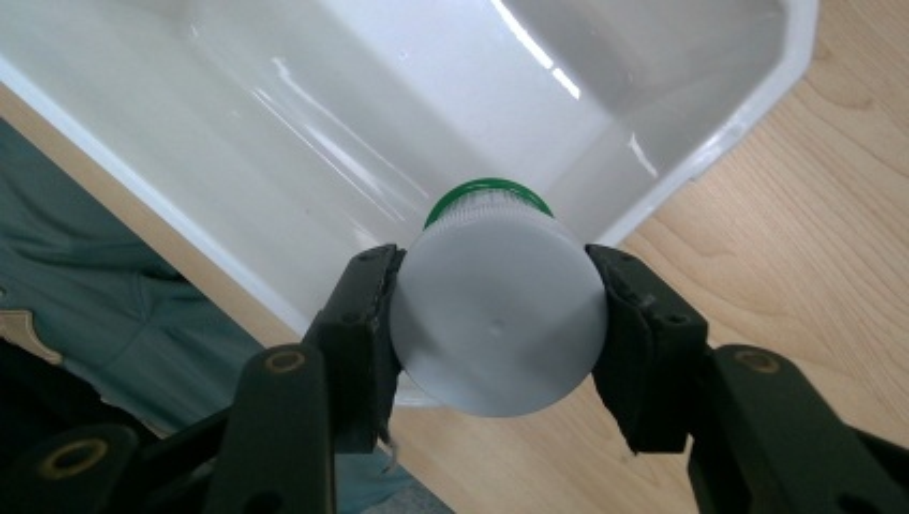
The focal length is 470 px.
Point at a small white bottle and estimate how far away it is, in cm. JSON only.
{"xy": [500, 294], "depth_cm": 8.3}
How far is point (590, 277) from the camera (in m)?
0.08
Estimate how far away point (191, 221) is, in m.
0.16
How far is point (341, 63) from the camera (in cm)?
25.7
